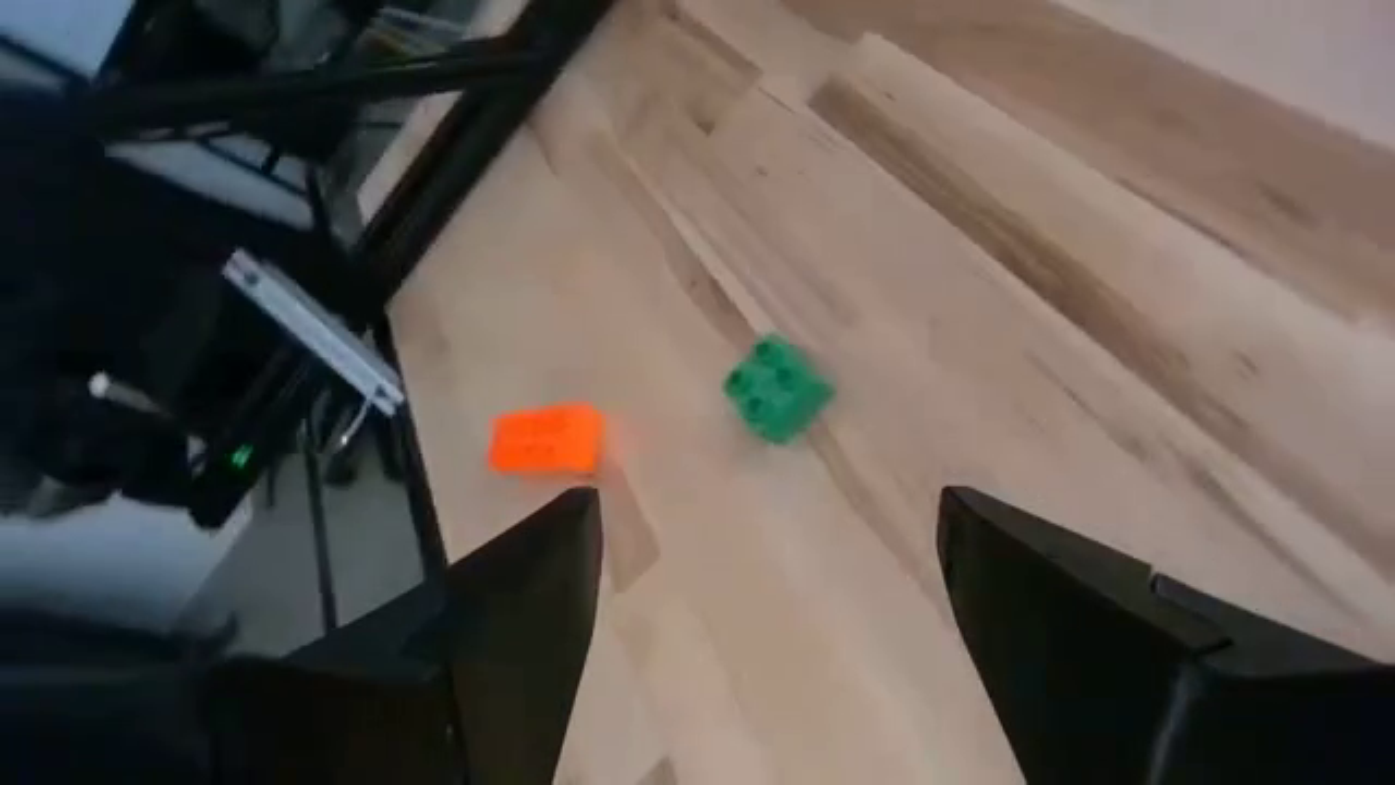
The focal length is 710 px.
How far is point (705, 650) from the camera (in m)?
0.285
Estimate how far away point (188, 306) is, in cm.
51.4
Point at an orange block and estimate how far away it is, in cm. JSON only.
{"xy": [546, 437], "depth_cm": 36.1}
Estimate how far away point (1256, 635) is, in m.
0.062
